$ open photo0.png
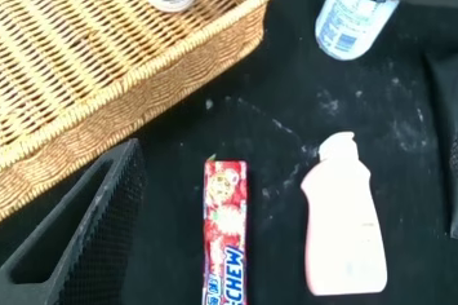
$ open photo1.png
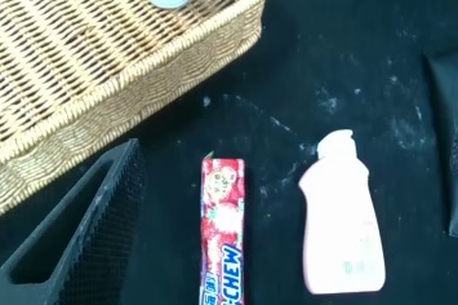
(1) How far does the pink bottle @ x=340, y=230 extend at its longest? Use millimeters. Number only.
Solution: 115
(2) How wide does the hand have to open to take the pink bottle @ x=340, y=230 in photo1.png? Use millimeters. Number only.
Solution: 47
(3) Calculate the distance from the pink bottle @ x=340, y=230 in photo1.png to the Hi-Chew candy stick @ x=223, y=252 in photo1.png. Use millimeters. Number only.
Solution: 80
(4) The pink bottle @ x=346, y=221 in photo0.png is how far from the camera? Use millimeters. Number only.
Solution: 285
